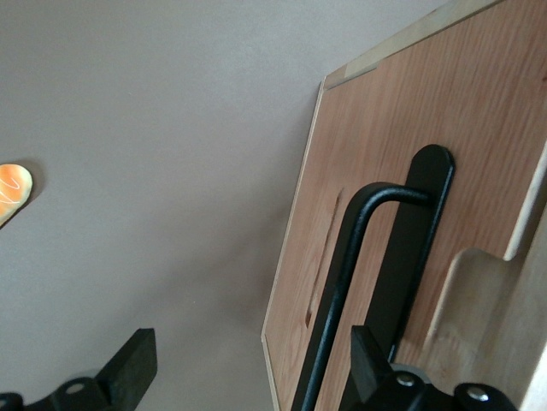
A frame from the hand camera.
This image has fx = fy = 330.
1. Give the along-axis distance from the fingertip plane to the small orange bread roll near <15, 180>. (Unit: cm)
18.4
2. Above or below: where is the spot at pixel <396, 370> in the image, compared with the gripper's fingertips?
below
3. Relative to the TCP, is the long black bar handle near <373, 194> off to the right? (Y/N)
Y
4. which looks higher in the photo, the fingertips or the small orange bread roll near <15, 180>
the small orange bread roll near <15, 180>
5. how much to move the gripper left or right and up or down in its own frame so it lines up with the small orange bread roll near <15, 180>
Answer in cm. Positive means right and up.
(-25.1, 5.4)
